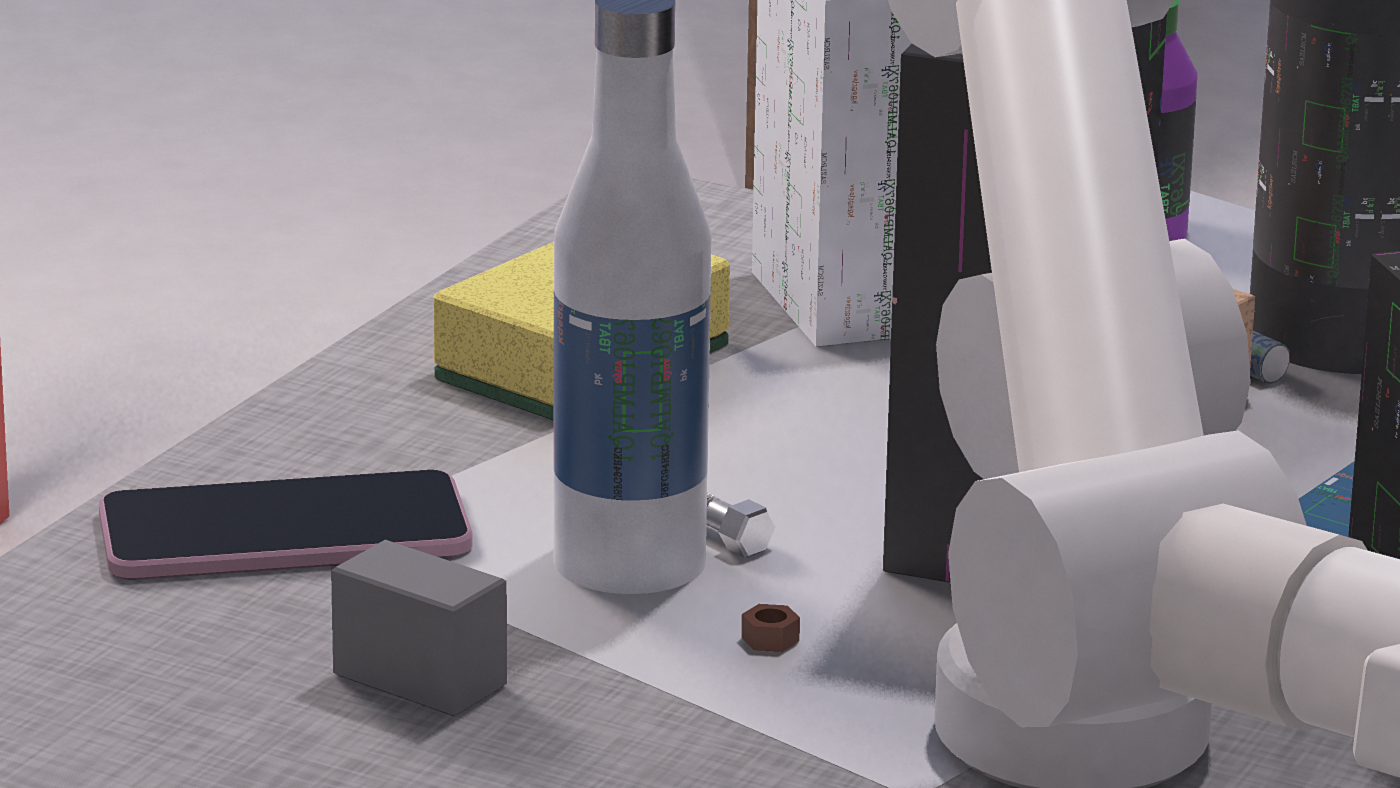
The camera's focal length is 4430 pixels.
Which sits further from the lens, the spot at x=613, y=347 or the spot at x=1194, y=186?
the spot at x=1194, y=186
Depth ordering question: the phone near x=279, y=523 in front of the spot at x=1182, y=191 relative to the camera?
yes
How long would a straight line from the nut near x=770, y=627 to the phone near x=279, y=523 be? Spell it out.
twenty-one centimetres
How far does the camera sit from the block near x=419, y=627? Spell it out.
one hundred sixty-one centimetres
Find the distance between the block near x=419, y=627 and the spot at x=104, y=690. Spell it out.
twelve centimetres
Tell me the distance between the bolt near x=741, y=525 and the spot at x=1108, y=787. Spell it out.
twenty-three centimetres
